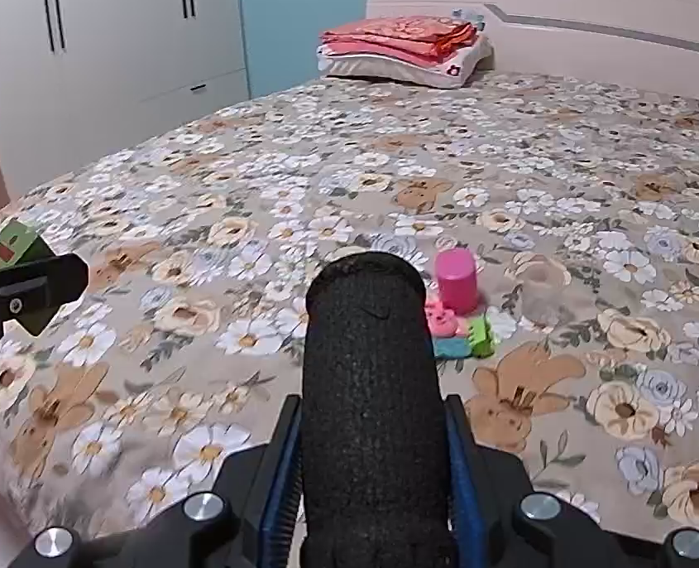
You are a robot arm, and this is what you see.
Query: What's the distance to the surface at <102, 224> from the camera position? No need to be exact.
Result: The surface at <102, 224> sits about 3 feet away.
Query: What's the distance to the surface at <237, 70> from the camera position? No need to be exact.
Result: The surface at <237, 70> sits about 9 feet away.
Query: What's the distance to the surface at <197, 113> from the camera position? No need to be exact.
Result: The surface at <197, 113> sits about 9 feet away.
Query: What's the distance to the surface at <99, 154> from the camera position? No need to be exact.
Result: The surface at <99, 154> sits about 7 feet away.
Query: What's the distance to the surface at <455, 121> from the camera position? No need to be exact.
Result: The surface at <455, 121> sits about 4 feet away.
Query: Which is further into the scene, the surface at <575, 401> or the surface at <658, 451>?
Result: It would be the surface at <575, 401>.
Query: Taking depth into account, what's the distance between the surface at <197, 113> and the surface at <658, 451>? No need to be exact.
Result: Estimated: 9 feet.
